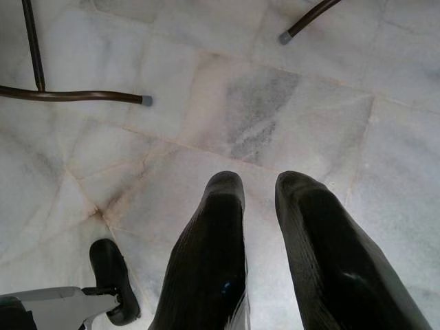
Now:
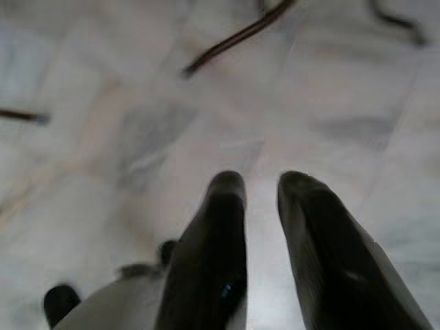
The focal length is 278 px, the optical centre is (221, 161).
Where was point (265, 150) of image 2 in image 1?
[379, 108]
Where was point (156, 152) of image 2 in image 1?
[265, 120]
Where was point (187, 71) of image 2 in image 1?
[284, 35]
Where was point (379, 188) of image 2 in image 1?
out of view
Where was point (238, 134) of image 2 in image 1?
[348, 94]
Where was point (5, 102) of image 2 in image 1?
[105, 89]
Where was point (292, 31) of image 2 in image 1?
out of view
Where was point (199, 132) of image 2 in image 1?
[306, 96]
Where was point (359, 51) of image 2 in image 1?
out of view
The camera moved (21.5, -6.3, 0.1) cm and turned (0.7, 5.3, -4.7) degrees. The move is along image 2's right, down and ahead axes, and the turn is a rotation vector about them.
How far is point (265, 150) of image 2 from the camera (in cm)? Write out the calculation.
In image 1: (379, 108)
Lens distortion: small
With the camera's turn undone = (379, 108) rotated by (-0.7, -5.3, 4.7) degrees = (350, 125)
Disparity in x = 350 - 265 = 85 px
Pixels from centre = 350 - 221 = 129 px
Depth = (focal length · move right - pixels from centre · move ahead) / disparity = (278 · 21.5 - 129 · 0.1) / 85 = (5977 - 12.9) / 85 = 5964.1 / 85 = 70.2 cm
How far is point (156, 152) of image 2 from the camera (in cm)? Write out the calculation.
In image 1: (265, 120)
Lens distortion: small
With the camera's turn undone = (265, 120) rotated by (-0.7, -5.3, 4.7) degrees = (242, 127)
Disparity in x = 242 - 156 = 86 px
Pixels from centre = 242 - 221 = 21 px
Depth = (focal length · move right - pixels from centre · move ahead) / disparity = (278 · 21.5 - 21 · 0.1) / 86 = (5977 - 2.1) / 86 = 5974.9 / 86 = 69.5 cm
